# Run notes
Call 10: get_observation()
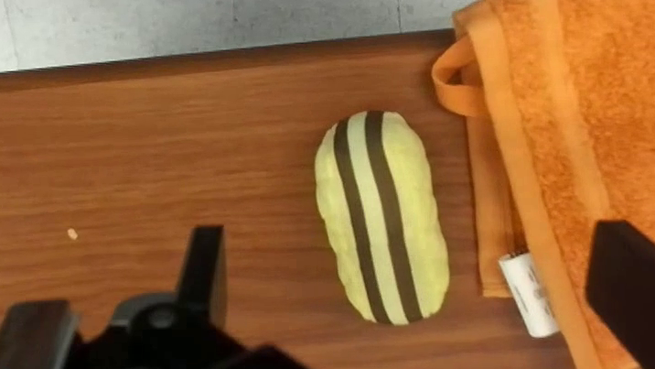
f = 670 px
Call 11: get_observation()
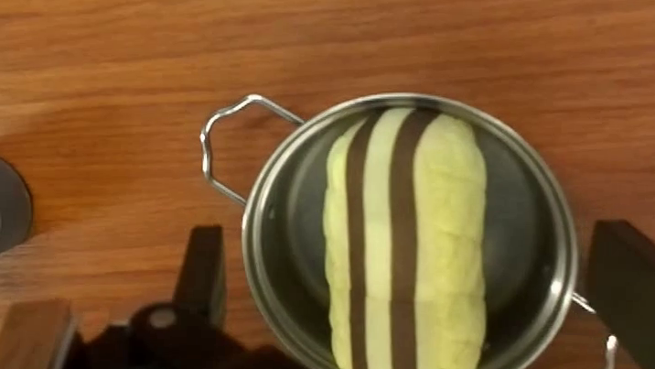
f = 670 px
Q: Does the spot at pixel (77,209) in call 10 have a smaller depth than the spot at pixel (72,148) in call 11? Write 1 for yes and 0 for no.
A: 0
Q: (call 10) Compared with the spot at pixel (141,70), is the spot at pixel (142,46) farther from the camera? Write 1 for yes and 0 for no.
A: 1
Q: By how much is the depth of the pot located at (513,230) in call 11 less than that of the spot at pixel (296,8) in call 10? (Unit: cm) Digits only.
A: 77.6
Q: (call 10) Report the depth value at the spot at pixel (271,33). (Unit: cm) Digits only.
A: 101.4
